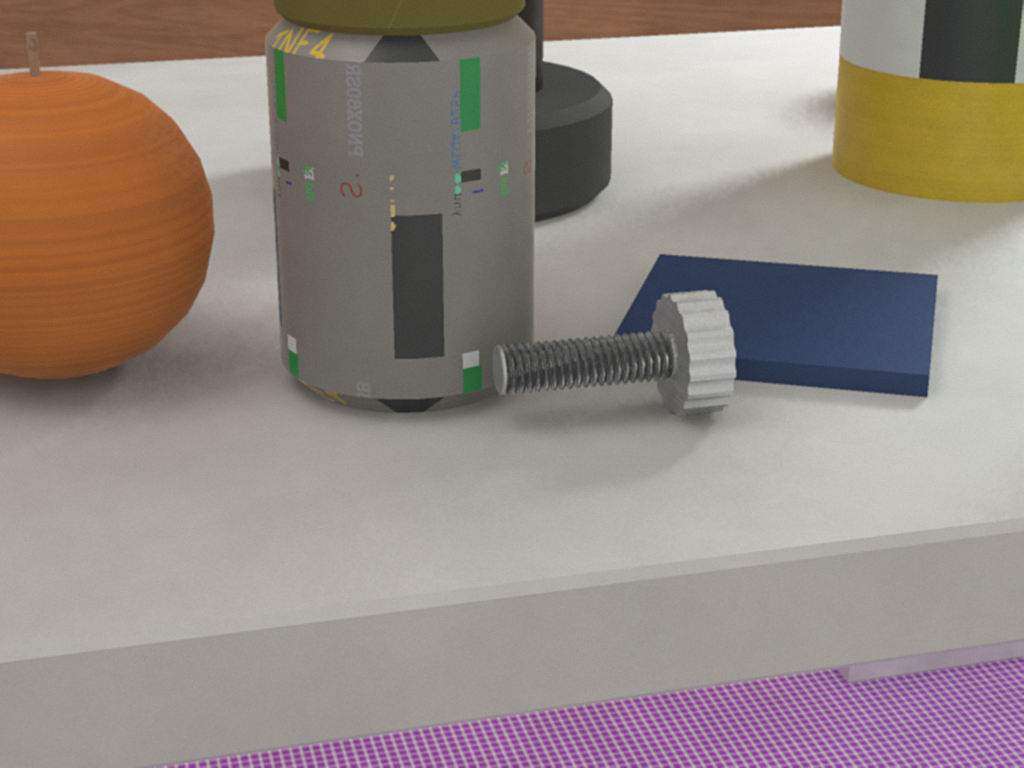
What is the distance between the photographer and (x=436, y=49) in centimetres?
38.8

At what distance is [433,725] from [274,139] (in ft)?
0.47

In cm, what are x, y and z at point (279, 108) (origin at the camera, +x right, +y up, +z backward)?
(-5.3, 6.3, -40.4)

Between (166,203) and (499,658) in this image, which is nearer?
(499,658)

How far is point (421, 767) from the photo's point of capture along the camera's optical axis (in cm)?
174.8

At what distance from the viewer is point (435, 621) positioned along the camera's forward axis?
1.116 ft

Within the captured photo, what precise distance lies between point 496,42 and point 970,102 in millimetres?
238

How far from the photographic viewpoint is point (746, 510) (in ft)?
1.23

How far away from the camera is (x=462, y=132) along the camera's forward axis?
1.295 ft

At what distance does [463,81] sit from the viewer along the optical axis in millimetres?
391

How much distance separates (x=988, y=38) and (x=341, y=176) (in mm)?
265

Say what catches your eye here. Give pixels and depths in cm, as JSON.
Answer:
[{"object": "tile", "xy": [809, 321], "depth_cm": 46.4}]

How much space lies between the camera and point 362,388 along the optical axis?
41.5cm

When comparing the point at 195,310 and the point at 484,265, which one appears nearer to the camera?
the point at 484,265

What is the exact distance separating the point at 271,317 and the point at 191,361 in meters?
0.04

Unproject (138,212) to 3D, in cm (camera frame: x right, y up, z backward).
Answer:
(-8.6, 4.0, -41.0)

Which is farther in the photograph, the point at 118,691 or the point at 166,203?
the point at 166,203

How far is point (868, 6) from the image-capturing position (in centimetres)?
58.9
